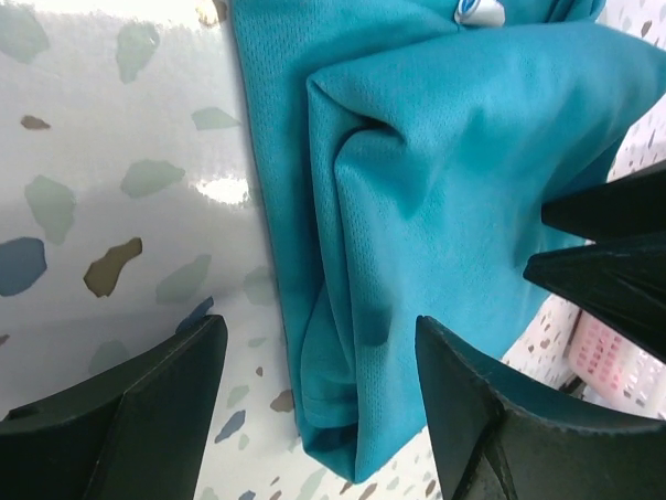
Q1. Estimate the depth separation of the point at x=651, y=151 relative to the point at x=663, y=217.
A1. 23.6 cm.

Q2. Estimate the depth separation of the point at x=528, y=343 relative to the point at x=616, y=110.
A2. 20.6 cm.

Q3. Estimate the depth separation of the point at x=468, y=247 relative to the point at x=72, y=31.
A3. 10.0 cm.

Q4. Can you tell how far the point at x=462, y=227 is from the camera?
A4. 18.9 cm.

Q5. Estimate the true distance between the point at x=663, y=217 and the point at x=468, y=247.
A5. 12.2 cm.

